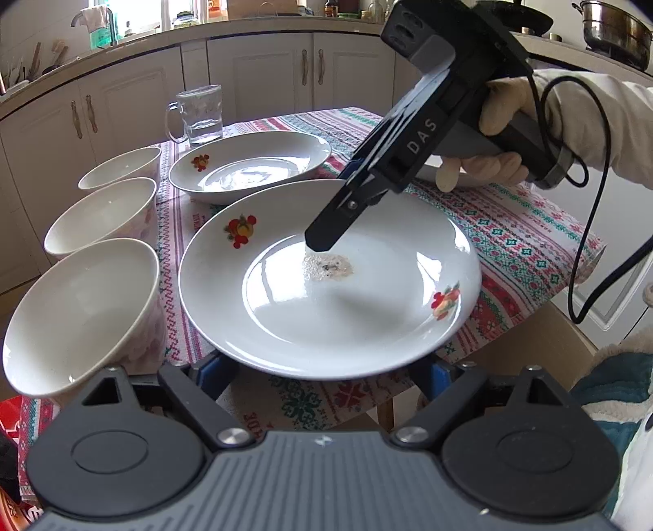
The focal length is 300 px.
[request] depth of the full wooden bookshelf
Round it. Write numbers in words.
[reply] No full wooden bookshelf in this image.
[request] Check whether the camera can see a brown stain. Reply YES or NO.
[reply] YES.
